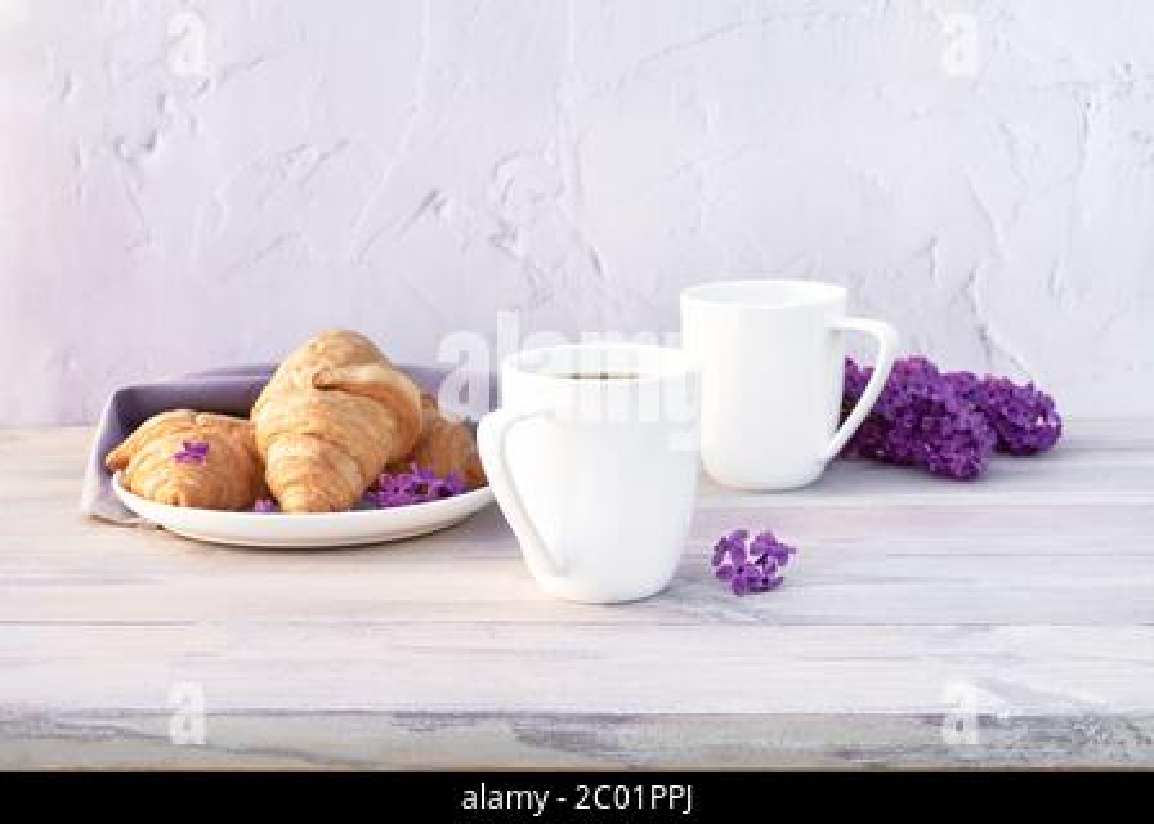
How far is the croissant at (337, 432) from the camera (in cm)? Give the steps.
Edge pixels: (274, 501), (406, 373)
Actual size ≈ 8.3 cm
Size in pixels = √((406 - 274)² + (501 - 373)²) = 184 px
Focal length ≈ 2810 px
Distance from the camera = focal length × actual size / size in pixels = 2810 × 8.3 / 184 = 126.8 cm
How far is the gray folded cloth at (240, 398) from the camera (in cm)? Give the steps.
Edge pixels: (91, 516), (436, 365)
Actual size ≈ 18.3 cm
Size in pixels = √((436 - 91)² + (516 - 365)²) = 377 px
Distance from the camera = focal length × actual size / size in pixels = 2810 × 18.3 / 377 = 136.4 cm
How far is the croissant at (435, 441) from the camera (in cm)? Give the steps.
Edge pixels: (410, 450), (486, 482)
Actual size ≈ 3.9 cm
Size in pixels = √((486 - 410)² + (482 - 450)²) = 82 px
Distance from the camera = focal length × actual size / size in pixels = 2810 × 3.9 / 82 = 133.6 cm
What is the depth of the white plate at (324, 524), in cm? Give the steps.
Edge pixels: (112, 491), (493, 500)
Actual size ≈ 16.7 cm
Size in pixels = √((493 - 112)² + (500 - 491)²) = 381 px
Distance from the camera = focal length × actual size / size in pixels = 2810 × 16.7 / 381 = 123.2 cm
